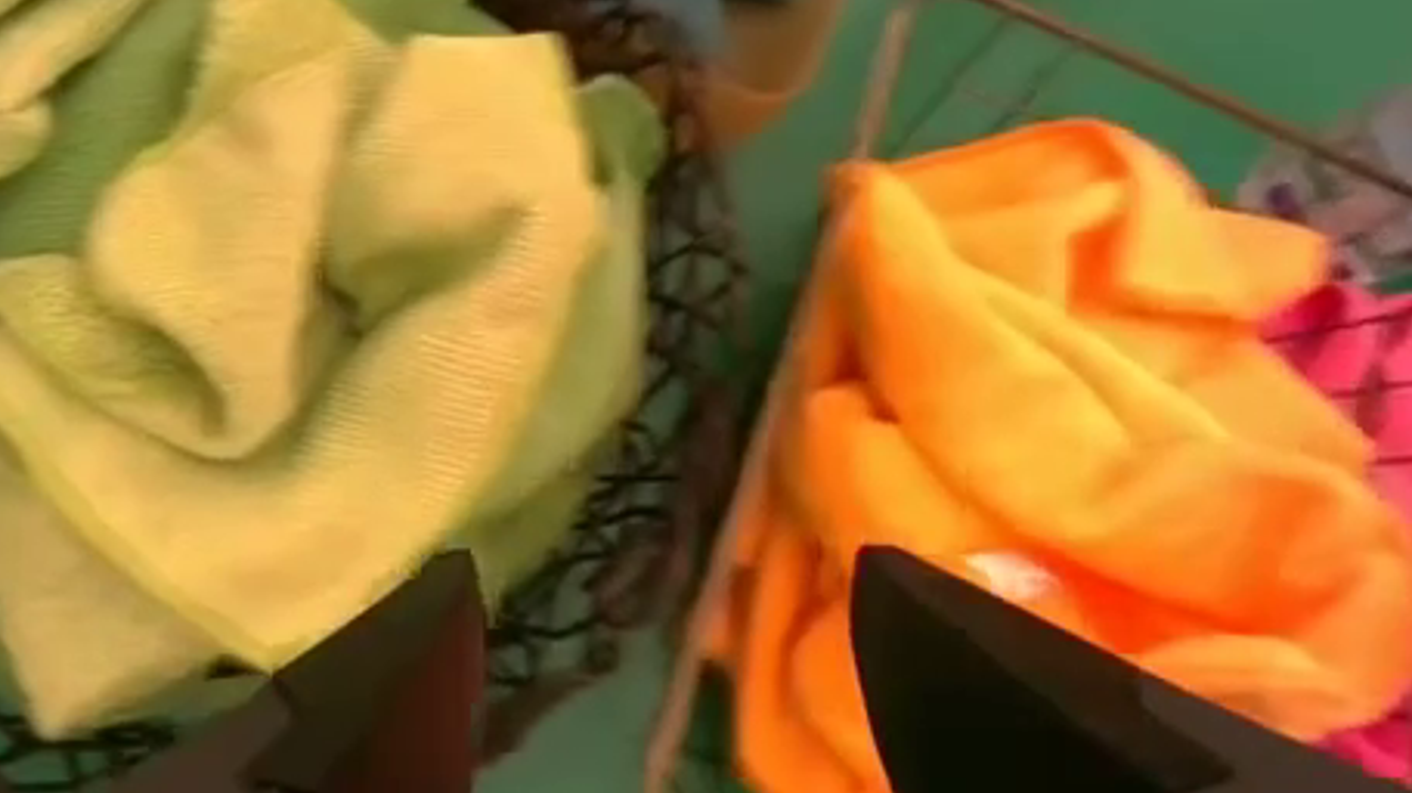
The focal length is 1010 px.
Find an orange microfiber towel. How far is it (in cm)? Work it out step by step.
Position in the image: (1048, 425)
Endpoints: (734, 555), (1304, 385)
Span in pixels = sqrt((1304 - 734)^2 + (555 - 385)^2) = 595 px
True span: about 18.5 cm
Depth = focal length * true span / span in pixels = 1010 * 18.5 / 595 = 31.4 cm
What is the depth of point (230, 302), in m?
0.215
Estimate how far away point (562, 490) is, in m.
0.328
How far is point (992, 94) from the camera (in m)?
0.459
